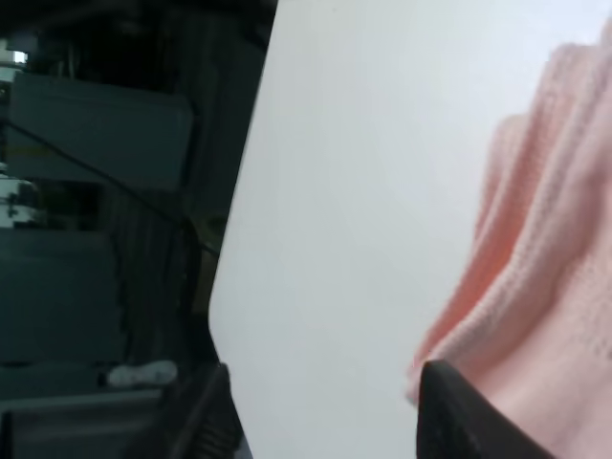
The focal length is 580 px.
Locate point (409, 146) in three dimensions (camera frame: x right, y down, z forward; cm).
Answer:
(4.5, -3.8, 26.0)

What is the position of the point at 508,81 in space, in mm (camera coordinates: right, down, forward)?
(71, -53, 208)

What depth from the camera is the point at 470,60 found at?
0.741 feet

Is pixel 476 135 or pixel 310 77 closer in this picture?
pixel 476 135

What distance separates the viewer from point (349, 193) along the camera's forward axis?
0.307m

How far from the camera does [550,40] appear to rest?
0.636 feet

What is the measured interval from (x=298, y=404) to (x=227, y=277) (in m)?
0.154

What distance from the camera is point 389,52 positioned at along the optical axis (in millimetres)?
275

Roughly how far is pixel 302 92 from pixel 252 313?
167 millimetres

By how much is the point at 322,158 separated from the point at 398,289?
0.332ft

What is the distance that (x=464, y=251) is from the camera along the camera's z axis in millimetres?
228

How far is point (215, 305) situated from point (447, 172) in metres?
0.317

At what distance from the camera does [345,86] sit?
1.017 feet

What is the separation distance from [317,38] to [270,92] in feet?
0.230

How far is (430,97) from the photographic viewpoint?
0.812 feet

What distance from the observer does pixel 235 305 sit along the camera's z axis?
0.461 m

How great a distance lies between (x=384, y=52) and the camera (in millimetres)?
279

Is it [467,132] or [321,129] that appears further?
[321,129]

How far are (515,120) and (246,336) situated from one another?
0.293 m

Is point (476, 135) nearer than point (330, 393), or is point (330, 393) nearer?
point (476, 135)

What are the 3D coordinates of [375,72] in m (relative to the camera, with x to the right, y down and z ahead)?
(0.033, -0.078, 0.285)
